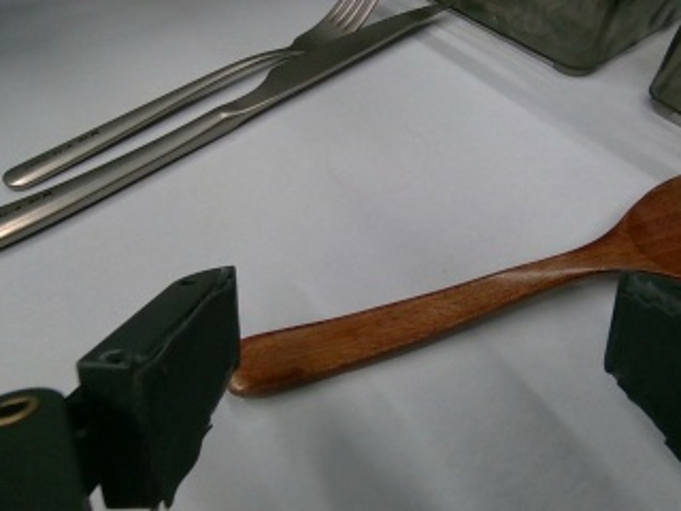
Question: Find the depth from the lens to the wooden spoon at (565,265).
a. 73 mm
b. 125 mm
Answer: b. 125 mm

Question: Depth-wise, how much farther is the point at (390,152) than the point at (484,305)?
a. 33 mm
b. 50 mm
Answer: b. 50 mm

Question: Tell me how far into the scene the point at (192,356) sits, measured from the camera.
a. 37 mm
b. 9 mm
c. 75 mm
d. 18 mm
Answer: c. 75 mm

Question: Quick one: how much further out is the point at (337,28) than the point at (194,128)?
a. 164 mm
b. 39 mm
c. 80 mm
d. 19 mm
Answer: b. 39 mm

